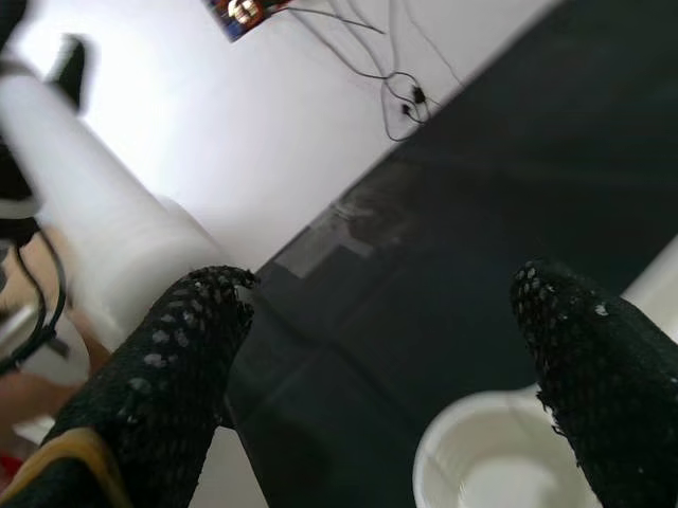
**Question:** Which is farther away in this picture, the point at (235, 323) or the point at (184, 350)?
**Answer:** The point at (235, 323)

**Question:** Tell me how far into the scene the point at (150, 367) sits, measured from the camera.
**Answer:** 6.2 centimeters

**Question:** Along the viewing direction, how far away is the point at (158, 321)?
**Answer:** 7.0 centimeters

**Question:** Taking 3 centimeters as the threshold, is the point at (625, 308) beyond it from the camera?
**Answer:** Yes

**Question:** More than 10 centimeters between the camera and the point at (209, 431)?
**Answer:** No

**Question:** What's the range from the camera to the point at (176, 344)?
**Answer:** 6.8 centimeters

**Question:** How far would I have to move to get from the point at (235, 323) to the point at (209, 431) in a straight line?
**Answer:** 2.2 centimeters

